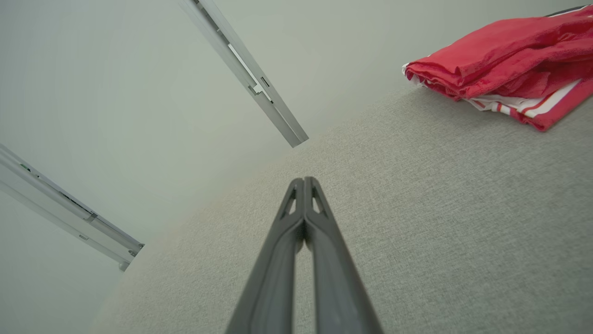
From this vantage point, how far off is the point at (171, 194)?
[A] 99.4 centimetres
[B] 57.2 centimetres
A

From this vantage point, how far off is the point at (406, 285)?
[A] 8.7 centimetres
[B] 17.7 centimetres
B

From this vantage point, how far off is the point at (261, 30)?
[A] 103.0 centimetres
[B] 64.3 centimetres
B

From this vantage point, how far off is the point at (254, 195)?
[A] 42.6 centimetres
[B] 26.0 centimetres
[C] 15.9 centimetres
A

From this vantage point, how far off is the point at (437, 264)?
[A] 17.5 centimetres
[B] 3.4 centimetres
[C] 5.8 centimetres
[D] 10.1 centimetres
A

